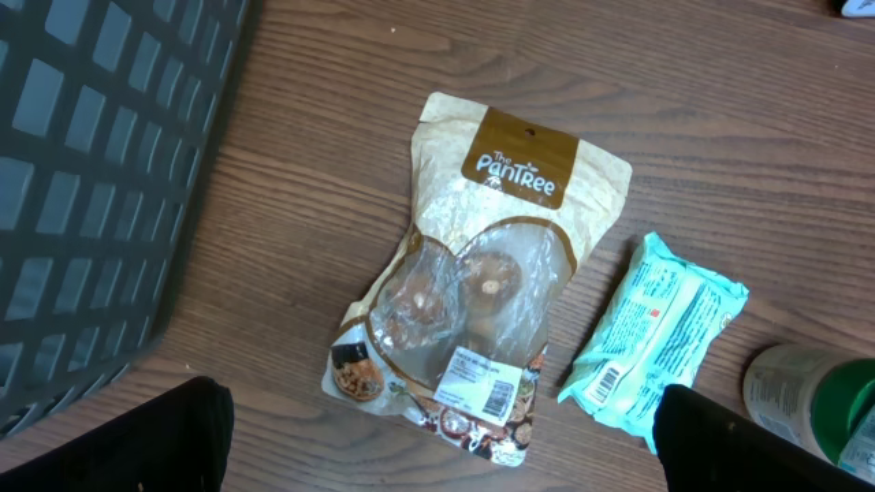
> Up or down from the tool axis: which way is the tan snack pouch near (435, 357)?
Down.
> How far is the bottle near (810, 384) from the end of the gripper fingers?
10.8 inches.
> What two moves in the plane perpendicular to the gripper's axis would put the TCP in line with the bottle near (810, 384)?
Right: 8.5 inches and down: 4.4 inches.
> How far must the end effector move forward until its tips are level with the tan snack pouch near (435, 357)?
6.0 inches.
